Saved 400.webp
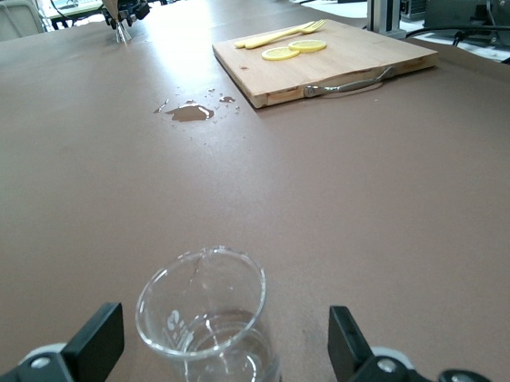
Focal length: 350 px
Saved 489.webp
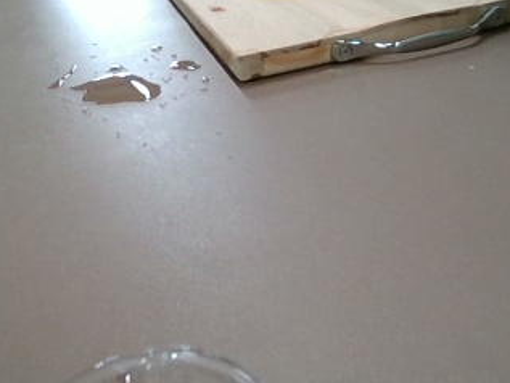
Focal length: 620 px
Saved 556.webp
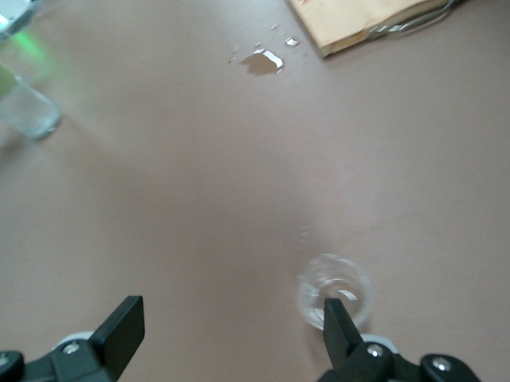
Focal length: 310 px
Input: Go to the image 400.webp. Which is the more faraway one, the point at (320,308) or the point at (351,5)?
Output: the point at (351,5)
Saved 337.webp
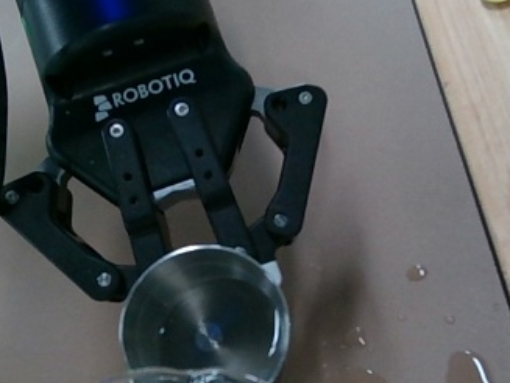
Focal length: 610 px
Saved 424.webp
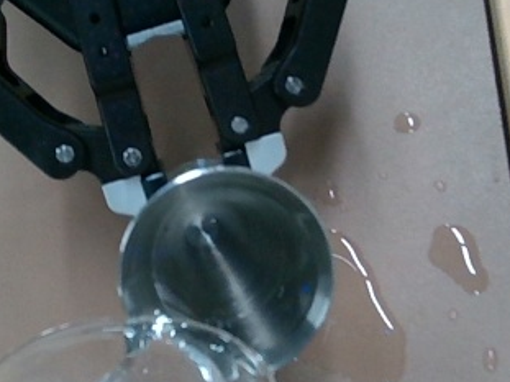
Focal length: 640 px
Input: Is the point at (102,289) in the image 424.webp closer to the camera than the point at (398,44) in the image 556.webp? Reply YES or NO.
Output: YES
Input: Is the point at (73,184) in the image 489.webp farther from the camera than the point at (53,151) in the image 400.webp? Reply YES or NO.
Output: NO
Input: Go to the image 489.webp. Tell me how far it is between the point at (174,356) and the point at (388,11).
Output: 0.309 metres
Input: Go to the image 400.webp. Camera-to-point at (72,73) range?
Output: 0.737 metres
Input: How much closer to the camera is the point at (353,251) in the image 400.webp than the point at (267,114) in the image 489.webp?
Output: 0.136 metres
